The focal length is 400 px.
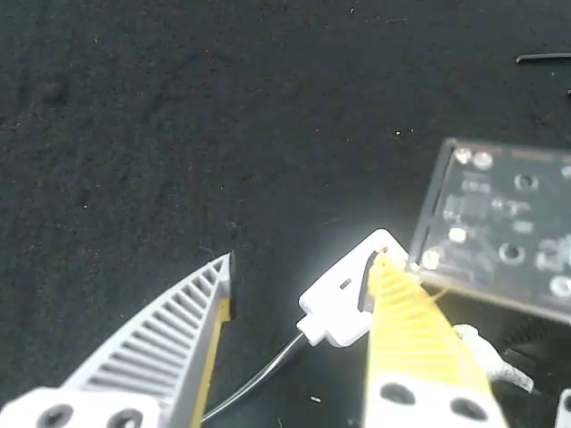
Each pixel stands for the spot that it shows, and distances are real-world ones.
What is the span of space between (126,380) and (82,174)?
5.28 inches

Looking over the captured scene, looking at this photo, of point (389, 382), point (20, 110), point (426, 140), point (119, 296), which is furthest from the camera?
point (426, 140)

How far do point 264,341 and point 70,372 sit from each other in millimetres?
76

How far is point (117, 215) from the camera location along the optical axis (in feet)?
0.600

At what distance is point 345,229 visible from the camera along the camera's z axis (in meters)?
0.196

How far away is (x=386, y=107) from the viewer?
0.747ft

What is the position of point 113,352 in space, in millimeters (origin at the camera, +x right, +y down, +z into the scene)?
(-33, 30, 85)

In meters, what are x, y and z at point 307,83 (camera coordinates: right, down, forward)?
(0.018, -0.069, 0.227)

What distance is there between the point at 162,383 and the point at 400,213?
15.3cm

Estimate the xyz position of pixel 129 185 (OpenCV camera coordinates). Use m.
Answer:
(-0.067, -0.011, 0.189)

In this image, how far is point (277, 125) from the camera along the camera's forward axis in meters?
0.214

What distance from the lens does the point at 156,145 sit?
199 mm

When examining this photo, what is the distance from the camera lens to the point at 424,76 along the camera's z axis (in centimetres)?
24.0

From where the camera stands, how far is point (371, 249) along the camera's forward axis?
6.91 inches

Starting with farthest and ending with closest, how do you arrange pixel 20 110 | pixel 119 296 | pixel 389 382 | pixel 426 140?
pixel 426 140 → pixel 20 110 → pixel 119 296 → pixel 389 382

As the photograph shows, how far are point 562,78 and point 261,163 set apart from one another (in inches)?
7.94

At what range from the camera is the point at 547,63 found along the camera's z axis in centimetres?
25.7

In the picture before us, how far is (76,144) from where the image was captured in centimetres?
19.4

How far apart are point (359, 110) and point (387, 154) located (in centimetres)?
3.0

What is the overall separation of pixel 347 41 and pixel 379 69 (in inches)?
1.02

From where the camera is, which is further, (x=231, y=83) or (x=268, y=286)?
(x=231, y=83)

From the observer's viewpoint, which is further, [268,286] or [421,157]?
[421,157]

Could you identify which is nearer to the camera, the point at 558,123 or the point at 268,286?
the point at 268,286
